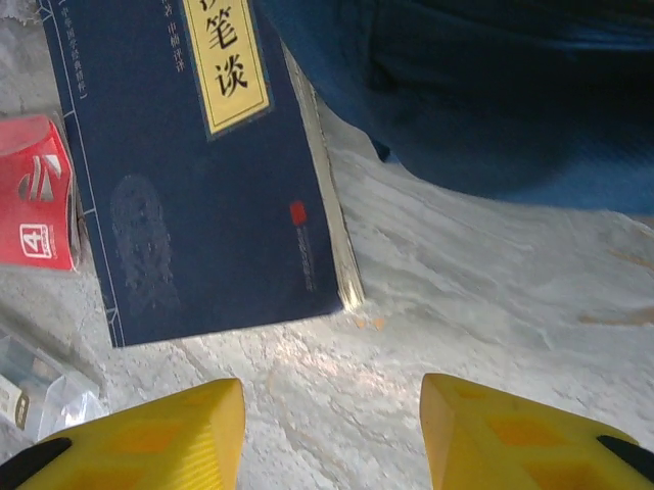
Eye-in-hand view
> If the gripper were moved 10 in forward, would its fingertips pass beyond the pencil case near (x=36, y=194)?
Yes.
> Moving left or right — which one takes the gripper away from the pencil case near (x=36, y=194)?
right
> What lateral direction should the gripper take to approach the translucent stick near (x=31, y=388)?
left
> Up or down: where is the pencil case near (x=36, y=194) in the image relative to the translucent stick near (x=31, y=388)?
up
